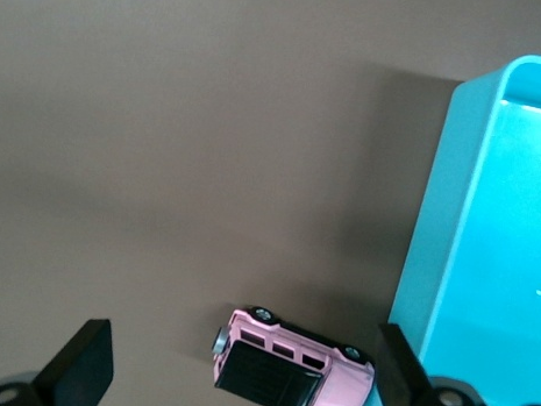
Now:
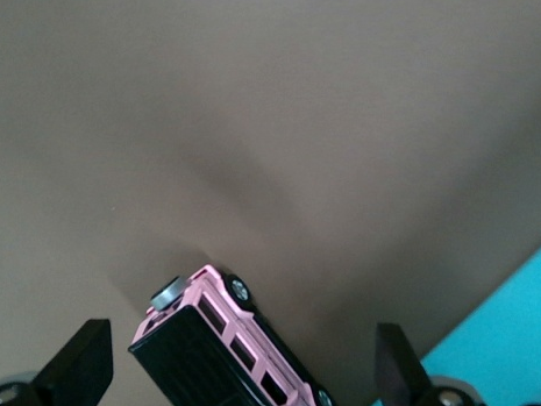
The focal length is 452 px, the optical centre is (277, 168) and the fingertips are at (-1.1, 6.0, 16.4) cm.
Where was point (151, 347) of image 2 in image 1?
[228, 377]
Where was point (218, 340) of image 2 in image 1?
[264, 351]
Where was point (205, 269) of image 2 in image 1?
[235, 313]
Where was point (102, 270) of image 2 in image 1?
[172, 348]
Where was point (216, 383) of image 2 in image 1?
[276, 376]
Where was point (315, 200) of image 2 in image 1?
[279, 235]
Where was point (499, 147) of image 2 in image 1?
[369, 144]
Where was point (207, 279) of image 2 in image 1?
[239, 319]
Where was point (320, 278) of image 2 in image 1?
[309, 281]
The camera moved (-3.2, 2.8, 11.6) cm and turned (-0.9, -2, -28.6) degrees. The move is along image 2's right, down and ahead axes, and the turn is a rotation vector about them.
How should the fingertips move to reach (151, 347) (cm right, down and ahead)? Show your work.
Match in image 1: (228, 377)
Lens distortion: small
Without the rotation = (228, 377) rotated by (0.9, 2, 28.6) degrees = (153, 323)
Shift in y = 323 - 347 = -24 px
Pixels from centre = 323 - 168 = 155 px
Depth = (focal length × move down - pixels from centre × move ahead) / shift = (452 × 2.8 - 155 × 11.6) / (-24) = (1265.6 - 1798) / (-24) = -532.4 / (-24) = 22.2 cm
Right of the camera = (x - centre x) × depth / focal length = (151 - 277) × 22.2 / 452 = -6.2 cm
Down from the camera = (y - centre y) × depth / focal length = (347 - 168) × 22.2 / 452 = 8.8 cm
From the fingertips = (right, down, depth) - fingertips = (-6.2, 8.8, 22.2) - (-1.1, 6.0, 16.4) = (-5.1, 2.8, 5.8) cm
Would closing now pinch that exact spot? no
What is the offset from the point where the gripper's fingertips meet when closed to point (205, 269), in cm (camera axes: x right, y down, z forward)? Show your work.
Match in image 1: (235, 313)
Lens distortion: small, but the point shifts too little to triangulate reliably
Depth ≈ 24.6 cm
Right of the camera = (x - centre x) × depth / focal length = (205 - 277) × 24.6 / 452 = -3.9 cm
Down from the camera = (y - centre y) × depth / focal length = (269 - 168) × 24.6 / 452 = 5.5 cm
From the fingertips = (right, down, depth) - fingertips = (-3.9, 5.5, 24.6) - (-1.1, 6.0, 16.4) = (-2.8, -0.5, 8.2) cm
Would closing now pinch that exact spot? no
